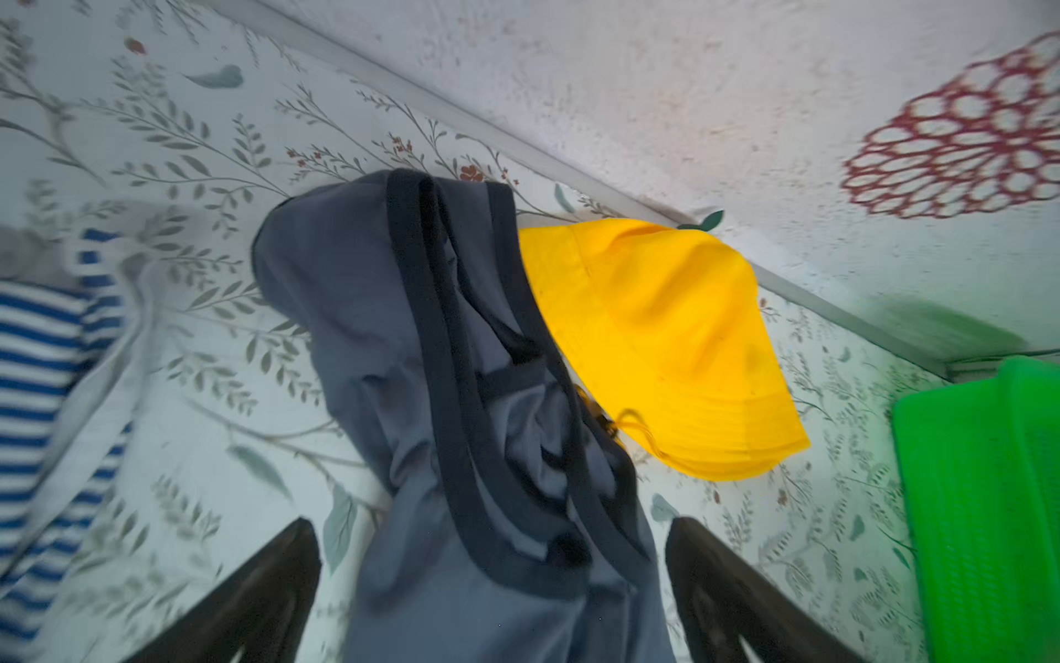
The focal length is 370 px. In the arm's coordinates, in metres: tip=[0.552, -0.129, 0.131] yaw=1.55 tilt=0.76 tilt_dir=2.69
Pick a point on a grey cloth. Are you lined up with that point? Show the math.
Grey cloth: pixel (509, 569)
Spot straight below the gripper: (420, 478)
Error right in the image ~ 0.048 m
Error up in the image ~ -0.044 m
Image right, in the arm's axes = (cos(yaw), sin(yaw)) = (cos(1.55), sin(1.55)) = (0.021, 1.000)
Image up, in the arm's axes = (-sin(yaw), cos(yaw)) = (-1.000, 0.021)
Move = error right * image right + error up * image up = 0.048 * (0.021, 1.000) + (-0.044) * (-1.000, 0.021) = (0.045, 0.047) m
New position = tip + move = (0.552, -0.129) + (0.045, 0.047) = (0.597, -0.082) m
Distance to move = sqrt(0.045**2 + 0.047**2) = 0.065 m
Lined up (within 0.02 m)? 0.065 >= 0.02, so no
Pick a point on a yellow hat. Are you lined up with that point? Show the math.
Yellow hat: pixel (646, 293)
Spot straight below the gripper: (420, 478)
Error right in the image ~ 0.151 m
Error up in the image ~ 0.107 m
Image right, in the arm's axes = (cos(yaw), sin(yaw)) = (cos(1.55), sin(1.55)) = (0.021, 1.000)
Image up, in the arm's axes = (-sin(yaw), cos(yaw)) = (-1.000, 0.021)
Move = error right * image right + error up * image up = 0.151 * (0.021, 1.000) + 0.107 * (-1.000, 0.021) = (-0.104, 0.153) m
New position = tip + move = (0.552, -0.129) + (-0.104, 0.153) = (0.448, 0.024) m
Distance to move = sqrt((-0.104)**2 + 0.153**2) = 0.185 m
Lined up (within 0.02 m)? 0.185 >= 0.02, so no
